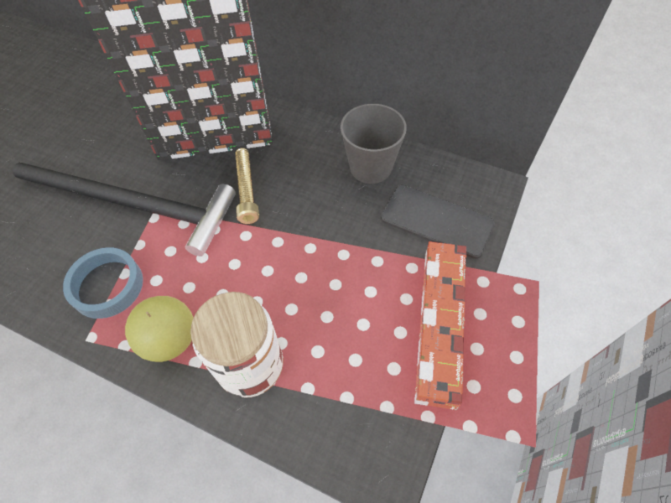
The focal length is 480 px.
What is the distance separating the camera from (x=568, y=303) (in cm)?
155.5

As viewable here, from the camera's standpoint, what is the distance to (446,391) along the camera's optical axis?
0.53 metres

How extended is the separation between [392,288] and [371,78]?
0.47 metres

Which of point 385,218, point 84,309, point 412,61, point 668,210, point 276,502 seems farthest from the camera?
point 668,210

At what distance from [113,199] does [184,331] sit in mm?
266

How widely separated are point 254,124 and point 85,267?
31.3 cm

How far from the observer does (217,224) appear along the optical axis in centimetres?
67.4

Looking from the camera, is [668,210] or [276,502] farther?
[668,210]

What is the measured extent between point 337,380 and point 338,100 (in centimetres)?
62.7

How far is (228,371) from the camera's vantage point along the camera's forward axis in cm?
47.3

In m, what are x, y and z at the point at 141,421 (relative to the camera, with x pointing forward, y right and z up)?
(1.390, -0.564, -0.493)

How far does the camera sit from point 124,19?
56.0 cm

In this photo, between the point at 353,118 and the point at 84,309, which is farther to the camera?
the point at 353,118

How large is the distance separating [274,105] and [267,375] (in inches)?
19.09

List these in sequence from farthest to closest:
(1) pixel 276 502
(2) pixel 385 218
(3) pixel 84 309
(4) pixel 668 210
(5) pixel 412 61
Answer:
(4) pixel 668 210
(1) pixel 276 502
(5) pixel 412 61
(2) pixel 385 218
(3) pixel 84 309

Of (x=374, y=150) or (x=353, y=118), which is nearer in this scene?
(x=374, y=150)

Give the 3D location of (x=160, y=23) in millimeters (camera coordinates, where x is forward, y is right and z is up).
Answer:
(571, -209, 272)

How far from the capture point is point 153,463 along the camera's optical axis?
1331 millimetres

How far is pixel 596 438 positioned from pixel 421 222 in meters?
0.58

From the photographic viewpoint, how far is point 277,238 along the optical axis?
67.8 cm

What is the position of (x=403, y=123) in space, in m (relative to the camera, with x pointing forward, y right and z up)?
(0.673, 0.095, 0.180)

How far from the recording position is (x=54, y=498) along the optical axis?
129.1 centimetres

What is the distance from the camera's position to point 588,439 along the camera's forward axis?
93.1 centimetres
